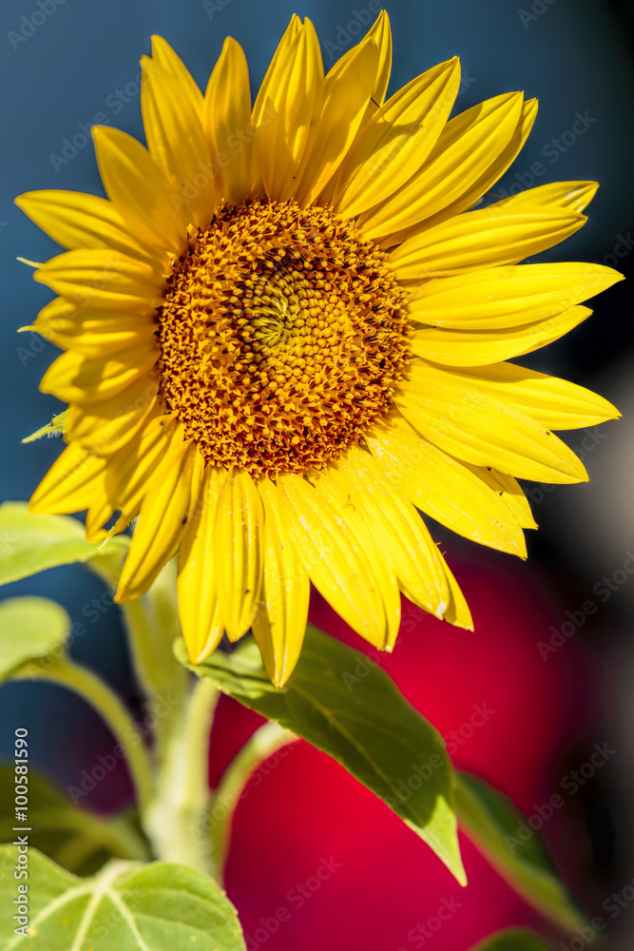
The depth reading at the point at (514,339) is 332 mm.
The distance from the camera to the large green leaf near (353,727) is 345 mm.
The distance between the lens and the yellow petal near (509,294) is 328 mm.
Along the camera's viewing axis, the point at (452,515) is 321 mm out.
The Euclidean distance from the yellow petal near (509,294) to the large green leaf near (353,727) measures 118 mm.
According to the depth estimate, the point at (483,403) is 331 mm from the camera.
